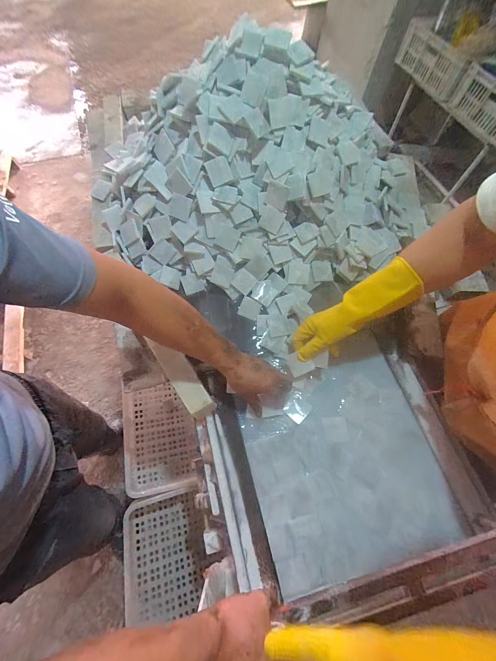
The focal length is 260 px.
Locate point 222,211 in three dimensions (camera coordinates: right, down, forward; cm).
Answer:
(-5.7, -25.9, 56.8)

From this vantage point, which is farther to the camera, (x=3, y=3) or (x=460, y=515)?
(x=3, y=3)

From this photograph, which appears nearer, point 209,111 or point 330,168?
point 209,111

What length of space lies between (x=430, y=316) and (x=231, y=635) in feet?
2.014

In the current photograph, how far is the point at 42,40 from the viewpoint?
1.235 m

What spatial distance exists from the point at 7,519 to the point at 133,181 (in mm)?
603

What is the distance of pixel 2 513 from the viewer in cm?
27.1

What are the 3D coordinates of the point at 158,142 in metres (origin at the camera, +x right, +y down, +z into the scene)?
(-0.188, -0.394, 0.547)

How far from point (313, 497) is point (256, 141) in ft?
2.292

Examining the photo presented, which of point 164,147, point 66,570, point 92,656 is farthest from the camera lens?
point 66,570

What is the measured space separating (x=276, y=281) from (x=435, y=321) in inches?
13.82

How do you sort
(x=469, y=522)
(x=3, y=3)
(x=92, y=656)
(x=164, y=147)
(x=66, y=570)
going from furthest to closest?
(x=3, y=3) → (x=66, y=570) → (x=164, y=147) → (x=469, y=522) → (x=92, y=656)

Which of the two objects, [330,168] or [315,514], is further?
[330,168]

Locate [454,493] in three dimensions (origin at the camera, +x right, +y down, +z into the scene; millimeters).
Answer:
(377, 298, 476)

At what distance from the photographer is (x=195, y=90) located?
0.470 metres

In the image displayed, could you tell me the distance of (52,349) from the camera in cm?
123.6

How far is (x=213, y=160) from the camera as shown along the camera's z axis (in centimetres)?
52.3

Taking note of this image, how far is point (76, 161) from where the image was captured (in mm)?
1412

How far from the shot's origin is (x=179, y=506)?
3.178ft

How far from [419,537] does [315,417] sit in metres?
0.253

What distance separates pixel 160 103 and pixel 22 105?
4.771ft

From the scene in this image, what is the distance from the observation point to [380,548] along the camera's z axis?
1.486 feet

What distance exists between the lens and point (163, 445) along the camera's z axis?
3.366ft
